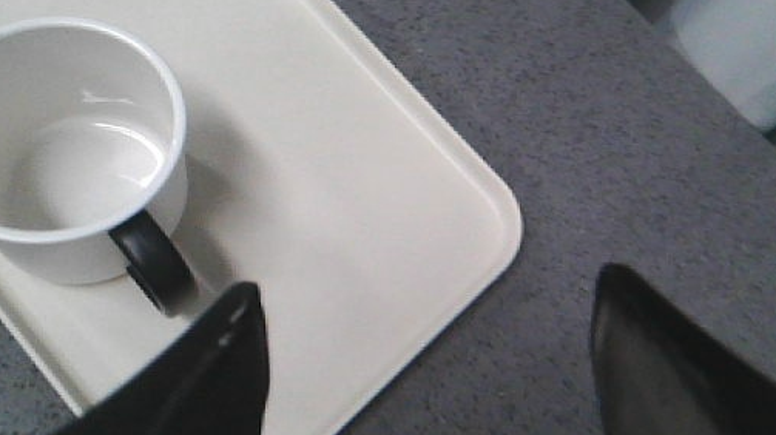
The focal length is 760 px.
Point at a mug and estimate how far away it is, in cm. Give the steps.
Position in the image: (60, 111)
Endpoints: (65, 17), (65, 283)
Apparent size = 283 - 17 = 266 px
Actual size ≈ 11.2 cm
Depth = focal length × actual size / apparent size = 760 × 11.2 / 266 = 32.0 cm
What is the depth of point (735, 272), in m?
0.43
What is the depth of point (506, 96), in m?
0.44
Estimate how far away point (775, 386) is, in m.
0.08
